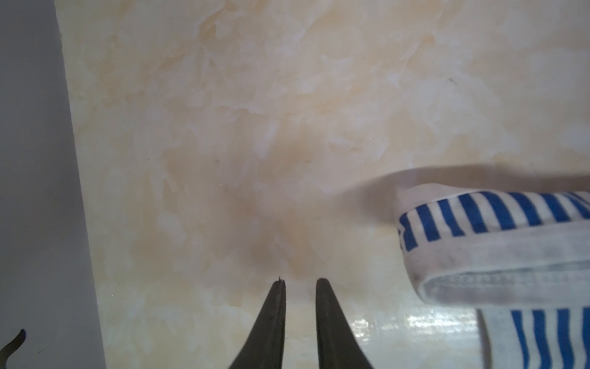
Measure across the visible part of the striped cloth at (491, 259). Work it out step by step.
Physical size: about 7.9 cm
Opposite edges: (491, 190), (491, 353)
Size in the image = 353 - 190 = 163 px
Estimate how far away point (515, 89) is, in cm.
10.0
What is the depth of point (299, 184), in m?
0.123
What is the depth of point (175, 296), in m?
0.141
